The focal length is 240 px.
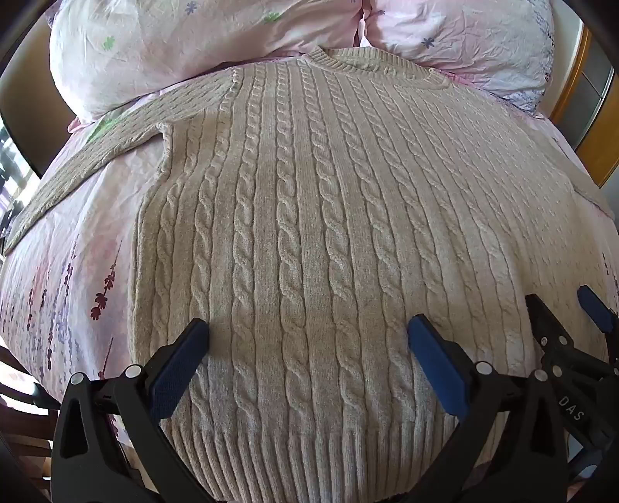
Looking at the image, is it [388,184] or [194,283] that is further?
[388,184]

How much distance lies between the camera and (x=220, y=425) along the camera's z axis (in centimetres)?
8.4

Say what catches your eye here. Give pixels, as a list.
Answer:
- pink floral sheet [77, 271]
- cream cable-knit sweater [310, 213]

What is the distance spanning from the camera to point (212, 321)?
106 millimetres

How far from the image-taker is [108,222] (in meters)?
0.139

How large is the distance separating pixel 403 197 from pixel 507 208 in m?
0.099

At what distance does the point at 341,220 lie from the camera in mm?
131

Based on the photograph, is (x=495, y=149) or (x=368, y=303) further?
(x=495, y=149)

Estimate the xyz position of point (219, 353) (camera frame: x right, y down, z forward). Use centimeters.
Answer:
(-4.2, 4.7, 10.0)

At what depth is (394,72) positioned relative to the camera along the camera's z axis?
9.98 inches

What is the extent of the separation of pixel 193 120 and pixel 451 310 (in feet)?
0.831

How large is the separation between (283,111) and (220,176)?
0.310ft

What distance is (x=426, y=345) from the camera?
8.6cm

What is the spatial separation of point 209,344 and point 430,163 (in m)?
0.190

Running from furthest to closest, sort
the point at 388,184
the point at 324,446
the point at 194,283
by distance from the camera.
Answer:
the point at 388,184, the point at 194,283, the point at 324,446

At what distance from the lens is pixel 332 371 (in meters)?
0.097

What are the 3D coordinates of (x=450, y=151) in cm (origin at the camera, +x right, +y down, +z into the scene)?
(12.4, -8.9, 16.9)

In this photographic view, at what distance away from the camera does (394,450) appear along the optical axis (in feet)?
0.253
